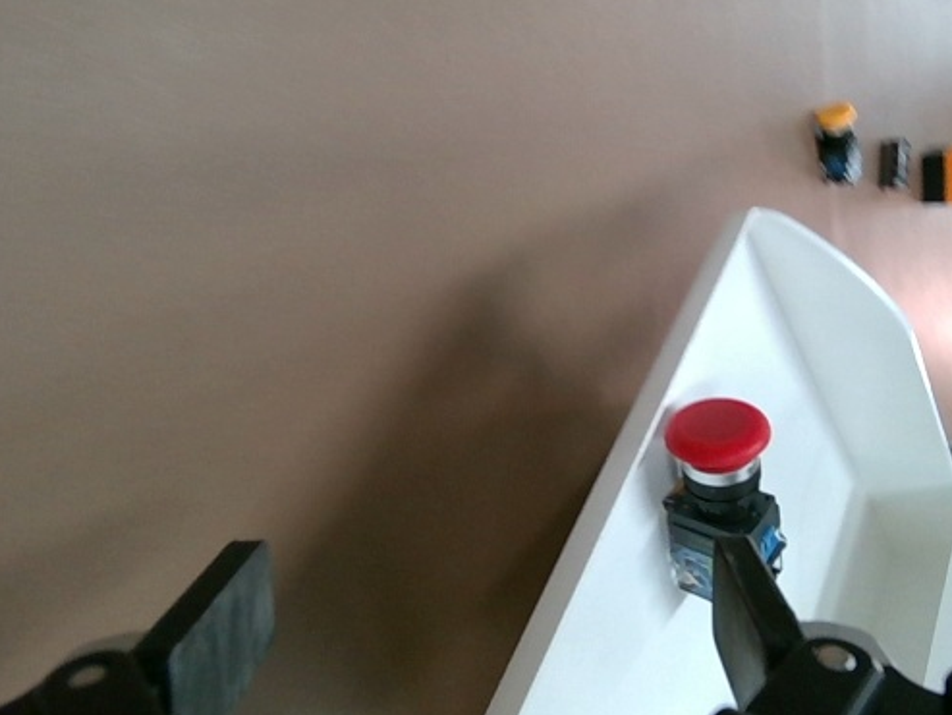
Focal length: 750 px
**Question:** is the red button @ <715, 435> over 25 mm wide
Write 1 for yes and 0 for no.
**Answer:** 1

